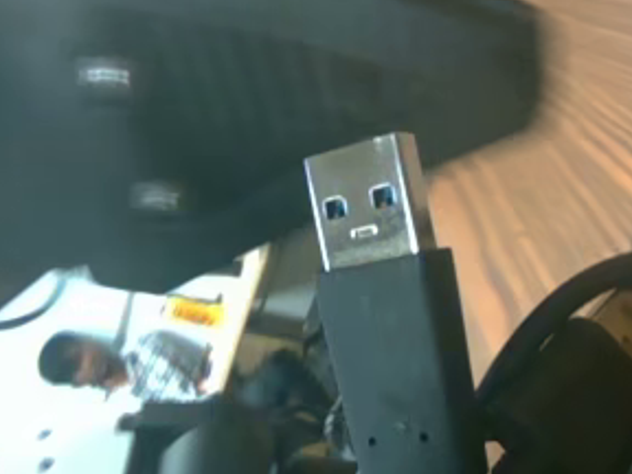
<question>Camera distance of point (413, 292)? Give it in meters.</question>
<answer>0.083</answer>
<question>Pick the farther one: point (578, 121) or point (192, 323).</question>
<answer>point (192, 323)</answer>
<question>Which of point (176, 262) or point (589, 3) is the shorter distance from the camera?</question>
<answer>point (176, 262)</answer>
<question>what depth is point (510, 159) at
Give it in meters.</question>
<answer>0.428</answer>
<question>dist point (192, 323) to point (176, 262)? Give it in meters.</question>
<answer>2.356</answer>
